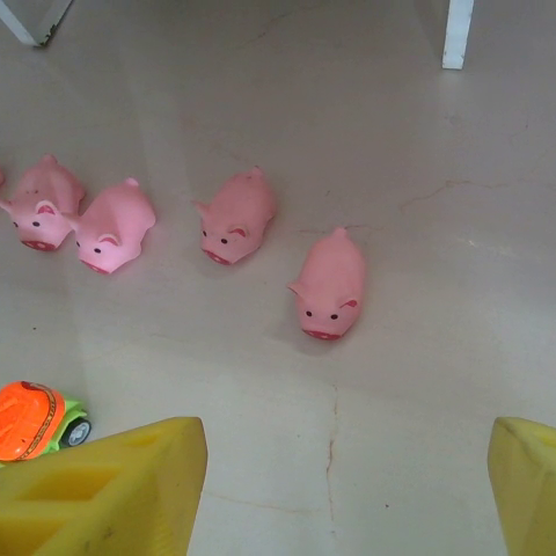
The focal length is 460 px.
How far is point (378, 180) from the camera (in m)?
0.245
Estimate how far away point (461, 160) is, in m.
0.244
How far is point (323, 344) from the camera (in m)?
0.215
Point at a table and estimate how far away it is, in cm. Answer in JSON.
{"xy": [553, 174], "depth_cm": 23.5}
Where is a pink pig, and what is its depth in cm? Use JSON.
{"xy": [330, 282], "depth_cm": 19.9}
